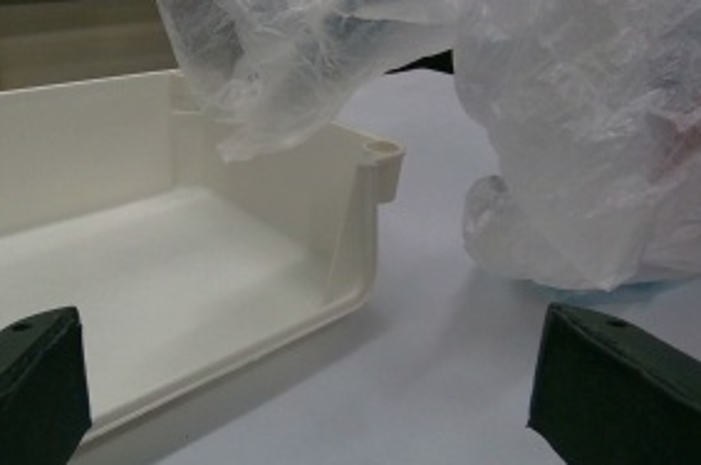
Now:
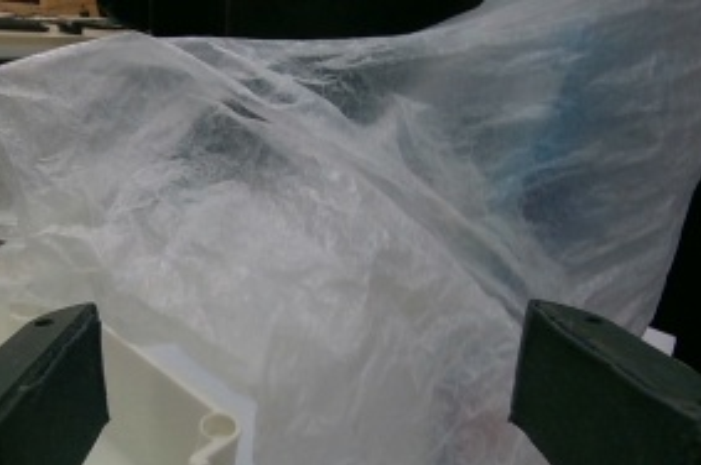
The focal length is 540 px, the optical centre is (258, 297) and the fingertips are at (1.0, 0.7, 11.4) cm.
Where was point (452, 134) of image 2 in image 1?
out of view
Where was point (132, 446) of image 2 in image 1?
[284, 217]
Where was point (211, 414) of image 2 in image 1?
[374, 141]
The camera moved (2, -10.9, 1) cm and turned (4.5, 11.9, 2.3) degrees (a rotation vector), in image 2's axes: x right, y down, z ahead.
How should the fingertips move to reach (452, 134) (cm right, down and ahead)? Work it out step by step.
Same point in image 1: out of view, so can't triangulate
Depth ≈ 15.5 cm
Right of the camera = (x − centre x) × depth ÷ focal length = (452 − 258) × 15.5 ÷ 540 = 5.6 cm
Down from the camera = (y − centre y) × depth ÷ focal length = (134 − 297) × 15.5 ÷ 540 = -4.7 cm
From the fingertips = (right, down, depth) − fingertips = (5.6, -4.7, 15.5) − (1.0, 0.7, 11.4) = (4.6, -5.4, 4.1) cm
Would the fingertips close on that exact spot? no
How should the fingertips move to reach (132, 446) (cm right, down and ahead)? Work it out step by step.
Same point in image 1: (284, 217)
Lens distortion: small
Without the rotation = (284, 217) rotated by (-4.5, -11.9, -2.3) degrees = (169, 261)
Parallax in y = 261 − 446 = -185 px
Pixels from centre = 261 − 297 = -36 px
Depth = (focal length × move down − pixels from centre × move ahead) ÷ parallax = (540 × (-10.9) − (-36) × 1) ÷ (-185) = (-5886 − (-36)) ÷ (-185) = -5850 ÷ (-185) = 31.6 cm
Right of the camera = (x − centre x) × depth ÷ focal length = (132 − 258) × 31.6 ÷ 540 = -7.4 cm
Down from the camera = (y − centre y) × depth ÷ focal length = (446 − 297) × 31.6 ÷ 540 = 8.7 cm
From the fingertips = (right, down, depth) − fingertips = (-7.4, 8.7, 31.6) − (1.0, 0.7, 11.4) = (-8.4, 8.0, 20.2) cm
Would the fingertips close on that exact spot? no
